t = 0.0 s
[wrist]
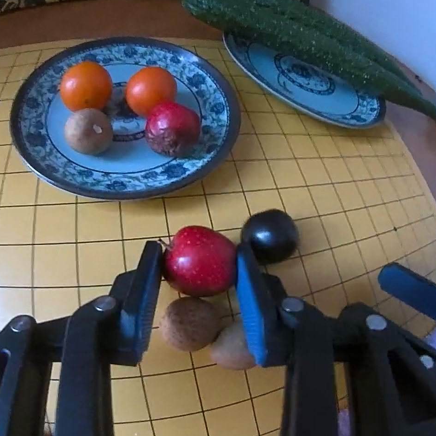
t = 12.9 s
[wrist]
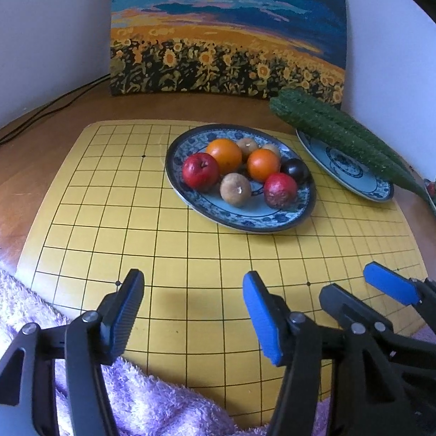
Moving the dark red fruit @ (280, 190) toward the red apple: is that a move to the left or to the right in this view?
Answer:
Left
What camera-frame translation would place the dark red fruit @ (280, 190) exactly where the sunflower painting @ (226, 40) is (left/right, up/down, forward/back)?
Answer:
1.0 centimeters to the left, 28.8 centimeters up and 11.9 centimeters forward
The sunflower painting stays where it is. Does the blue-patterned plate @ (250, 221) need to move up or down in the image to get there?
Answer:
Up
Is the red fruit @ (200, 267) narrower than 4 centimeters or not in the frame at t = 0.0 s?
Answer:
Yep
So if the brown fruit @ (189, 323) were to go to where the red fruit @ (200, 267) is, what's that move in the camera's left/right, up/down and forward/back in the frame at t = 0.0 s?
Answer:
0.4 centimeters to the right, 2.2 centimeters up and 0.6 centimeters forward
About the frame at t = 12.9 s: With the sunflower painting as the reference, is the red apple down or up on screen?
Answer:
Down
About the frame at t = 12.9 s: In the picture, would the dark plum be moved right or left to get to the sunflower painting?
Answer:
Left
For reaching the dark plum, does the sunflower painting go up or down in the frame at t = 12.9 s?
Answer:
Down
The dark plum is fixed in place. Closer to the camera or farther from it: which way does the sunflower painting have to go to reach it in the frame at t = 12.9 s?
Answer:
Closer
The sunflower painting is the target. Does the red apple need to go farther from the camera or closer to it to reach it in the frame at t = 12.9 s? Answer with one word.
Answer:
Farther
